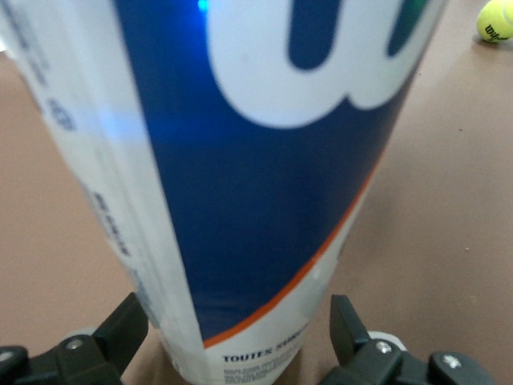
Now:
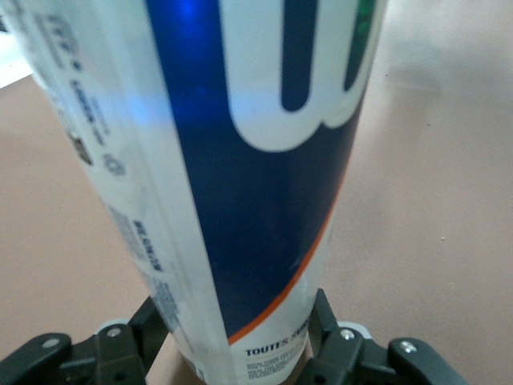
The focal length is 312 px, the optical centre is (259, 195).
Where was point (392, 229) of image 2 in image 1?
[413, 233]
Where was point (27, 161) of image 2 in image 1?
[43, 119]
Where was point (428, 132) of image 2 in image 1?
[460, 136]
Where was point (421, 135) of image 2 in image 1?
[452, 139]
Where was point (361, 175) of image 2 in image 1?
[385, 172]
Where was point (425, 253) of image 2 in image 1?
[446, 262]
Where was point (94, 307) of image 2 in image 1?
[96, 275]
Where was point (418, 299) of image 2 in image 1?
[434, 309]
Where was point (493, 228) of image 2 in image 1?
out of view
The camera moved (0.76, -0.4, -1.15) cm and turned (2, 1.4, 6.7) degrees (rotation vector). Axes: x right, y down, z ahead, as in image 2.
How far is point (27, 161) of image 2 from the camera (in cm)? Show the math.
Match in image 1: (43, 119)
Lens distortion: small
Corrected for the turn = (43, 119) rotated by (-2, -1.4, -6.7) degrees = (26, 156)
Shift in y = 156 - 161 = -5 px, too small to triangulate
Depth by eye ≈ 31.1 cm
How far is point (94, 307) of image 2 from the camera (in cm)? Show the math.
Match in image 1: (96, 275)
Lens distortion: small
Corrected for the turn = (96, 275) rotated by (-2, -1.4, -6.7) degrees = (96, 307)
Shift in x = 96 - 94 = 2 px, too small to triangulate
Depth by eye ≈ 20.1 cm
